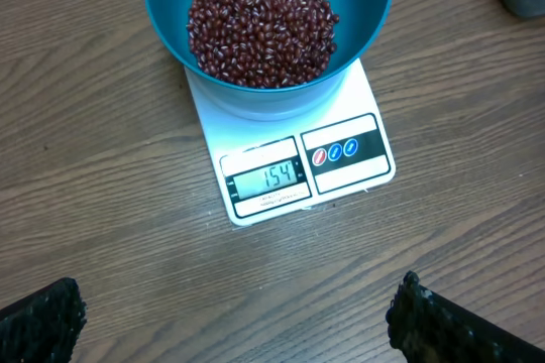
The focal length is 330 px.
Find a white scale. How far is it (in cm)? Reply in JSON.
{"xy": [297, 160], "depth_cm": 28.3}
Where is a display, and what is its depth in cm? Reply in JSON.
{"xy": [273, 176], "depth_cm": 28.4}
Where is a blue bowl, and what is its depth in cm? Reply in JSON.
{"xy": [172, 20], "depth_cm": 24.8}
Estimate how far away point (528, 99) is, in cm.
30.7
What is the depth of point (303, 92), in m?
0.240
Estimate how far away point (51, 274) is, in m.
0.291
